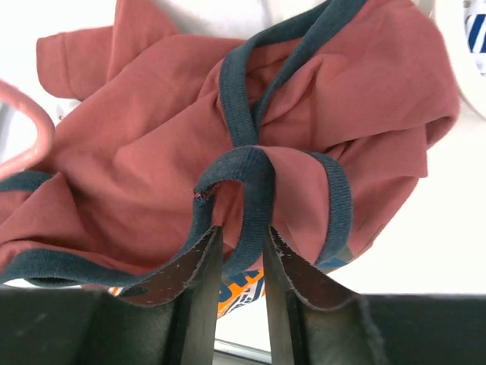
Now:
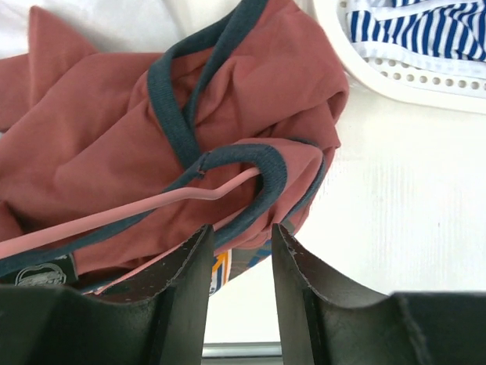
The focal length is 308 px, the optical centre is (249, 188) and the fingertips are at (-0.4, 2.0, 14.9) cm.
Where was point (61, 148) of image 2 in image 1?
[126, 128]
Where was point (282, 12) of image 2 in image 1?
[390, 7]
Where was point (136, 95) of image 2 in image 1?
[209, 83]
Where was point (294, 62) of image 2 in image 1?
[396, 70]
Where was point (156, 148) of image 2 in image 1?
[216, 143]
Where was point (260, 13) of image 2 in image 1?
[361, 5]
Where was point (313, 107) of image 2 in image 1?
[407, 129]
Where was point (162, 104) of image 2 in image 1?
[231, 97]
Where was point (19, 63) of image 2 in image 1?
[104, 35]
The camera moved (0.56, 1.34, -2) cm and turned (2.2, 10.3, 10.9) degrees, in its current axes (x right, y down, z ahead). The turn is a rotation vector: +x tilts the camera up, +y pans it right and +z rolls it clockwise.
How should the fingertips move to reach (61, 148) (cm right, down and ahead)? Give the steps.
Match in image 1: (126, 128)
Lens distortion: small
With the camera's turn undone = (126, 128) rotated by (-2.2, -10.3, -10.9) degrees = (48, 167)
Parallax in y = 167 - 148 = 19 px
Pixels from centre = 167 - 188 = -21 px
Depth = (focal length * move down - pixels from centre * move ahead) / parallax = (308 * 1.34 - (-21) * (-2)) / 19 = (412.72 - 42) / 19 = 370.72 / 19 = 19.5 cm
Right of the camera ≈ -12.1 cm
Down from the camera ≈ -2.6 cm
Offset = (right, down, depth) - fingertips = (-12.1, -2.6, 19.5) - (-0.4, 2.0, 14.9) = (-11.7, -4.6, 4.6) cm
Between the fingers? no
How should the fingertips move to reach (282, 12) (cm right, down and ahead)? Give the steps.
Match in image 1: (390, 7)
Lens distortion: small, but the shift is too small to rely on once the turn is undone
Depth ≈ 19.8 cm
Right of the camera = (x - centre x) * depth / focal length = (282 - 249) * 19.8 / 308 = 2.1 cm
Down from the camera = (y - centre y) * depth / focal length = (12 - 188) * 19.8 / 308 = -11.3 cm
Offset = (right, down, depth) - fingertips = (2.1, -11.3, 19.8) - (-0.4, 2.0, 14.9) = (2.5, -13.3, 4.9) cm
Between the fingers? no
